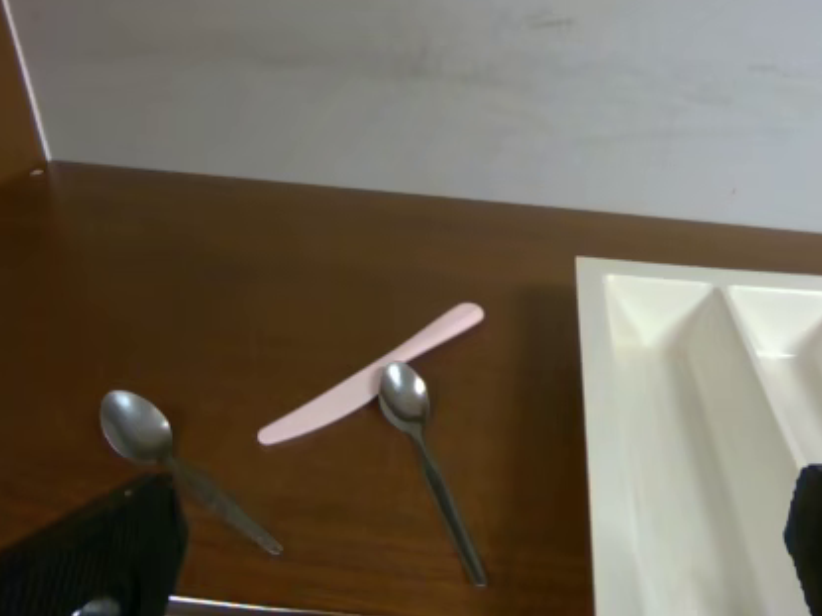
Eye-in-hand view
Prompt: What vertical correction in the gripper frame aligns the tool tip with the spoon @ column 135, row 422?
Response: For the arm to point straight at the spoon @ column 135, row 422, its up/down shift in the gripper frame is 5.3 inches down.

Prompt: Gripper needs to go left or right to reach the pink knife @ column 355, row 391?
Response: Measured against the claw, the pink knife @ column 355, row 391 lies left.

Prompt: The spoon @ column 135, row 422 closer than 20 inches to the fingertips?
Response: Yes.

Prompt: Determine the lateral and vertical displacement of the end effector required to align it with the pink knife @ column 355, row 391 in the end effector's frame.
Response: Aligning the claw with the pink knife @ column 355, row 391 in the tool frame takes 3.1 inches left and 6.0 inches down.

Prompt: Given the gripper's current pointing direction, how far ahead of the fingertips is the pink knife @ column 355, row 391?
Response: The gripper's remaining advance to be level with the pink knife @ column 355, row 391 is 9.2 inches.

